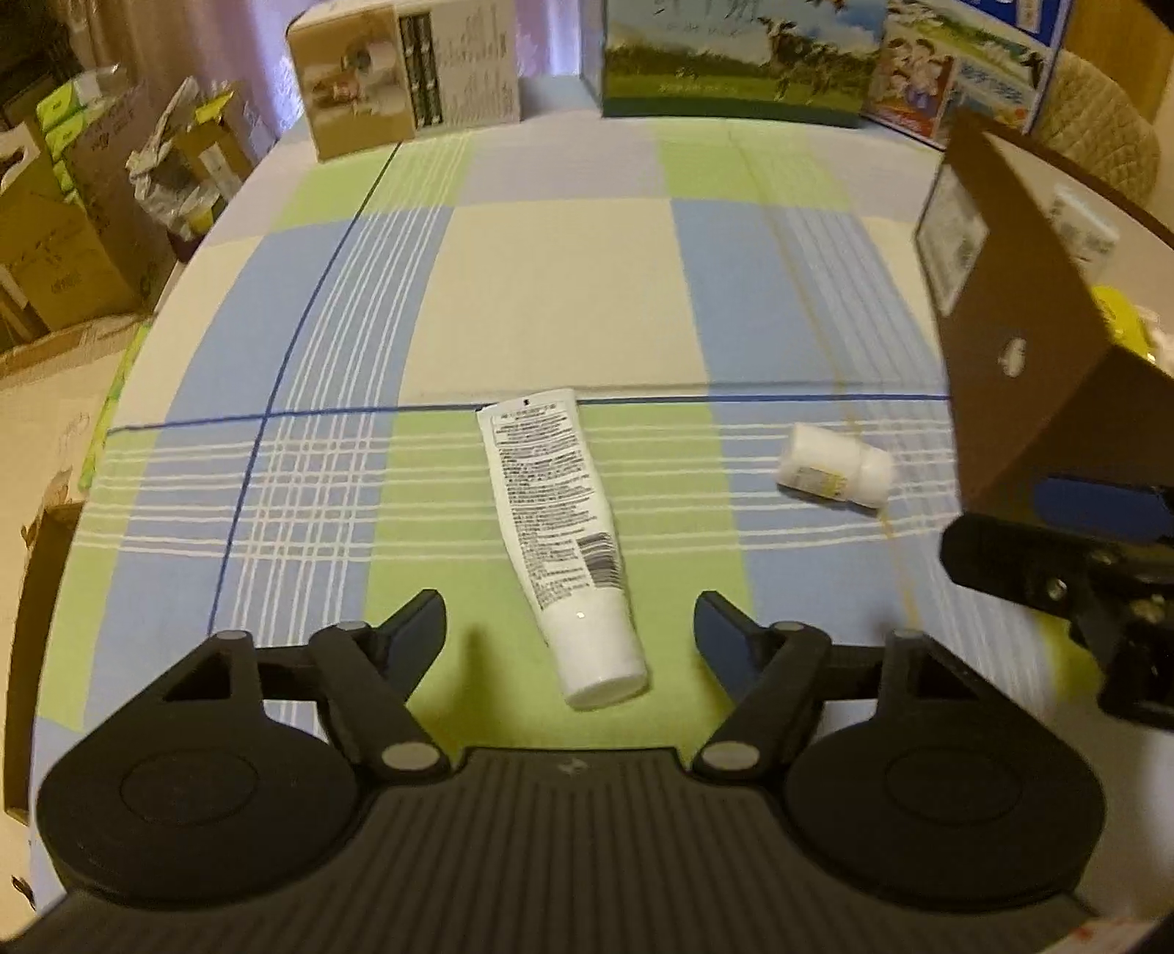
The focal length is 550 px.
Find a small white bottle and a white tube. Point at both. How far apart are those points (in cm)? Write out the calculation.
Small white bottle: at (837, 468), depth ≈ 20.3 cm
White tube: at (562, 544), depth ≈ 19.3 cm
Offset in the image plane ≈ 11.3 cm
Depth offset = 20.3 - 19.3 = 1.0 cm
Straight-line distance = √(offset in the image plane² + depth offset²) = √(11.3² + 1.0²) = 11.3 cm
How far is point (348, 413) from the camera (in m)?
0.246
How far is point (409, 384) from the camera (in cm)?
25.5
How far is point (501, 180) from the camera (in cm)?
35.3
